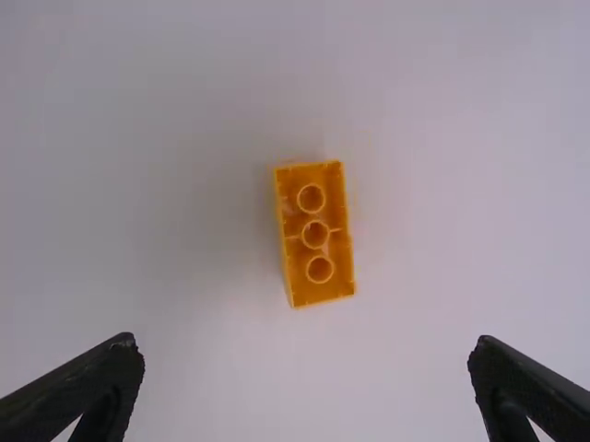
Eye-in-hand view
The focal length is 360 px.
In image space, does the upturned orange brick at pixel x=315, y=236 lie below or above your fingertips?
above
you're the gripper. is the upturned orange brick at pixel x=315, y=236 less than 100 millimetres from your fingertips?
yes
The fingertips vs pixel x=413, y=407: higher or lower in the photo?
higher
